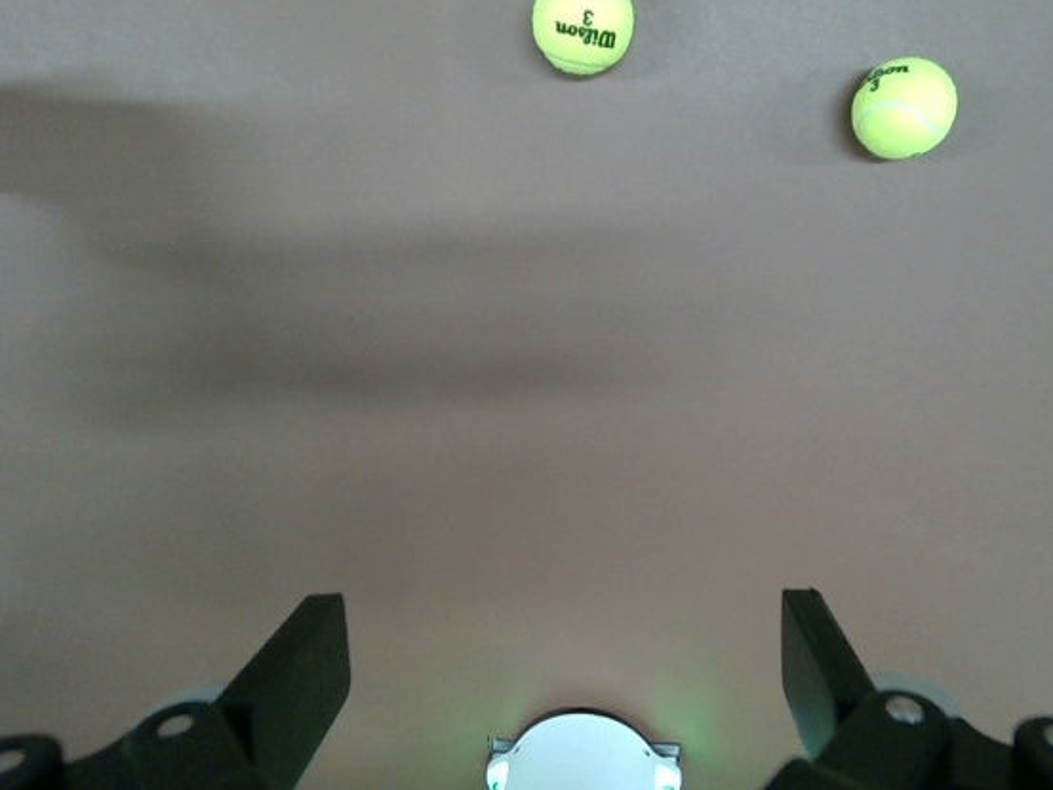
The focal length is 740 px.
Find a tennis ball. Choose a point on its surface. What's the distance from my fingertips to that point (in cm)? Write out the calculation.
Where the fingertips would meet: at (565, 604), depth ≈ 16.4 cm
Tennis ball: at (903, 113), depth ≈ 48.6 cm
Forward = object depth − fingertip depth = 48.6 − 16.4 = 32.2 cm
Right of the fingertips ≈ 20.3 cm
Down from the fingertips ≈ -20.8 cm
Distance = √(forward² + right² + down²) = √(32.2² + 20.3² + (-20.8)²) = 43.4 cm
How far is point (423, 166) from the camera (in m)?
0.564
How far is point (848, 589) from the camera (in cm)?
65.2
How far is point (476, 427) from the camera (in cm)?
62.2
